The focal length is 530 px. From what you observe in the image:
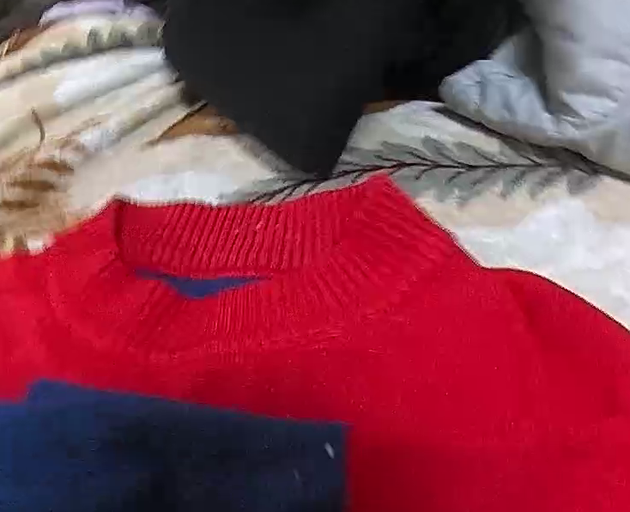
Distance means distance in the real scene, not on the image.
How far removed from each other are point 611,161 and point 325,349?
0.190 meters

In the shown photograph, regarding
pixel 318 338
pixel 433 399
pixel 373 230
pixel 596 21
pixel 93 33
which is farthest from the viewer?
pixel 93 33

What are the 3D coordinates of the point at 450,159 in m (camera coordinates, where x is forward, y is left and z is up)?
(0.263, -0.068, 0.052)

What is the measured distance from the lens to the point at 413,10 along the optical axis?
0.737 feet

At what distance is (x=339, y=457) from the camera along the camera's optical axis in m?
0.107

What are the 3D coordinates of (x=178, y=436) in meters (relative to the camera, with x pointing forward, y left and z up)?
(0.116, 0.032, -0.042)

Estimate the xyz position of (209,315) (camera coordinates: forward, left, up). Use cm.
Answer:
(17.2, 3.5, -1.9)

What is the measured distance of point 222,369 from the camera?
148mm

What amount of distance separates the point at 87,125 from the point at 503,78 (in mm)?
257

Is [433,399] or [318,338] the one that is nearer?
[433,399]

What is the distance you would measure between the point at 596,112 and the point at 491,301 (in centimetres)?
13.6

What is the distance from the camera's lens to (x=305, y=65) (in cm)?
24.3

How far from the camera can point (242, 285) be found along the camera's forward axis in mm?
182

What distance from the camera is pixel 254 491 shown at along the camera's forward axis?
102 millimetres

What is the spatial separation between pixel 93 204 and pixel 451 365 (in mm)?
206

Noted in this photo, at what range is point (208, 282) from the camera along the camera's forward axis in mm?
187

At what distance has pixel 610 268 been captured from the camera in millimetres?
194

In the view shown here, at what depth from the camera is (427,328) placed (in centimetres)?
14.9

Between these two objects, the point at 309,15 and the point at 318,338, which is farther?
the point at 309,15

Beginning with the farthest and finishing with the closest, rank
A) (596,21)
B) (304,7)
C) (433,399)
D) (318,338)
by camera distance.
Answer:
(304,7) > (596,21) > (318,338) > (433,399)

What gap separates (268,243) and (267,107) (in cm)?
9.5

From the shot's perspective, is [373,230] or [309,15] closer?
[373,230]

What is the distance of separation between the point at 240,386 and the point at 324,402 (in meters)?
0.025
